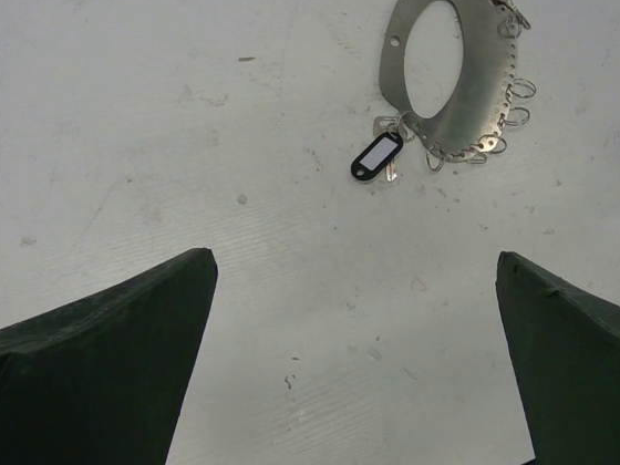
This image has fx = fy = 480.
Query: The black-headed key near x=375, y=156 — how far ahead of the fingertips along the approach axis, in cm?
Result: 18.1
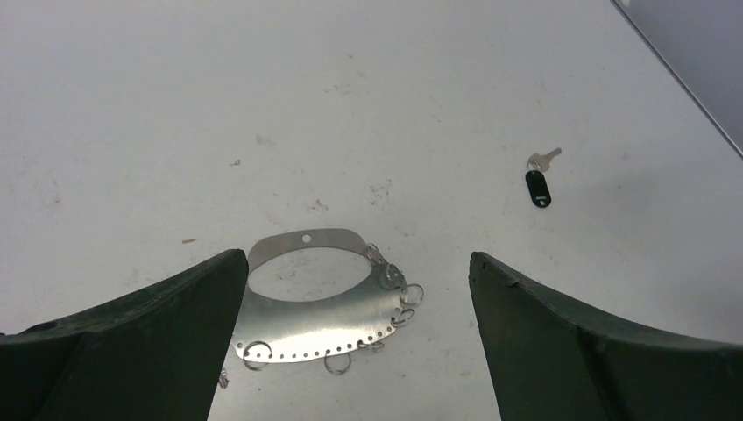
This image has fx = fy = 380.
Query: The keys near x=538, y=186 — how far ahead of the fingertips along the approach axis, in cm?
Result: 22.3
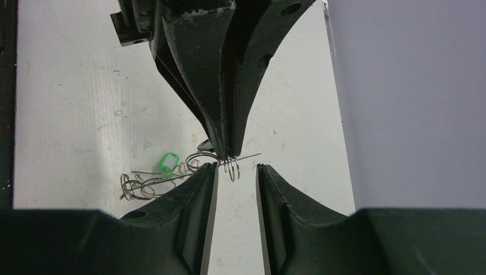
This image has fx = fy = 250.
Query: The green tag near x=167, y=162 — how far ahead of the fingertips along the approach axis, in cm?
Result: 13.2
